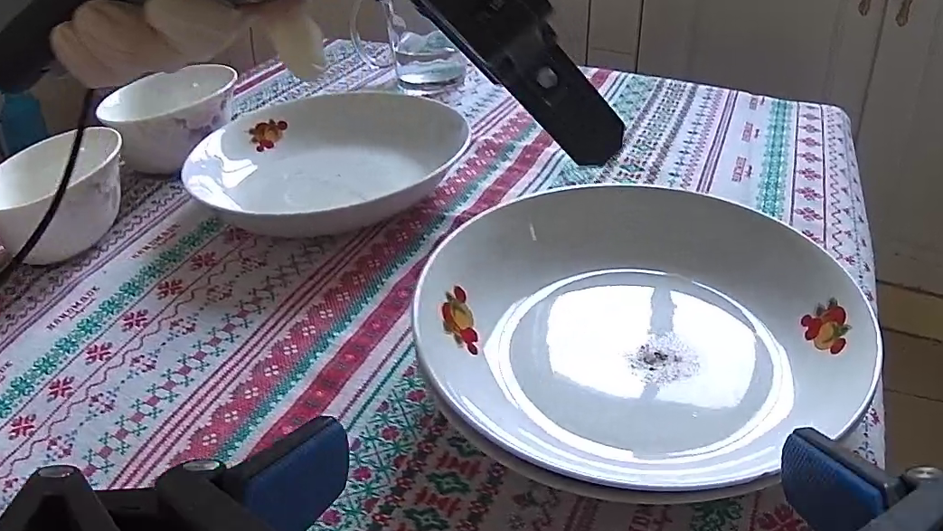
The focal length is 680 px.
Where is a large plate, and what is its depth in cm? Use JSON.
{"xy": [643, 338], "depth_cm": 28.7}
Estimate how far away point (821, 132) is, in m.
0.498
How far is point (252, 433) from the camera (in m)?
0.238
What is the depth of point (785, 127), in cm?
50.6
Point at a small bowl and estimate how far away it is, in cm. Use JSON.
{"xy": [95, 208], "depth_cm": 32.6}
